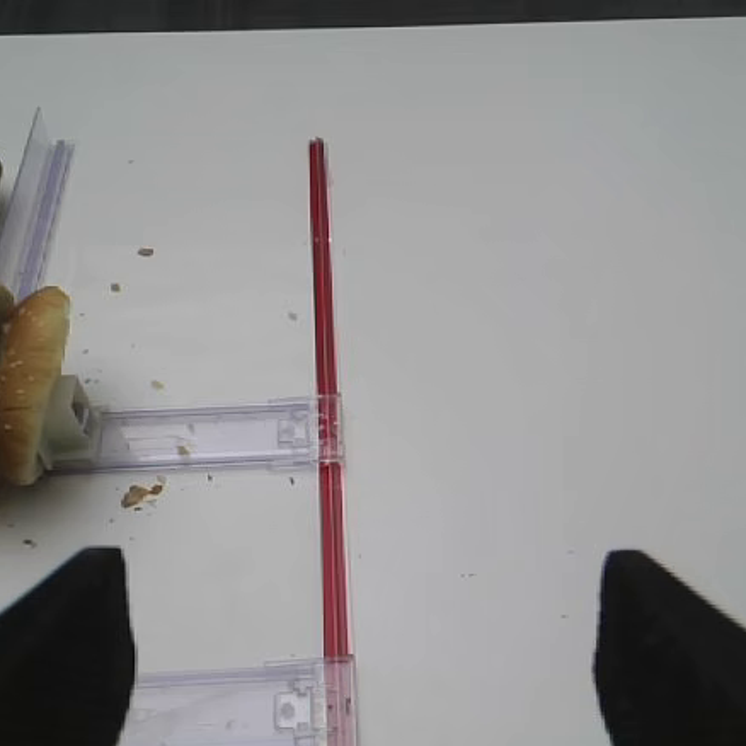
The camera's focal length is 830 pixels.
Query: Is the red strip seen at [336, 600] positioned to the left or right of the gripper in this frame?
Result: left
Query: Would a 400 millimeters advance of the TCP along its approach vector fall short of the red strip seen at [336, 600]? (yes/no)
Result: no
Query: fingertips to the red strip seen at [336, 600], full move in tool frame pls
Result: 11 millimeters left, 142 millimeters down, 196 millimeters forward
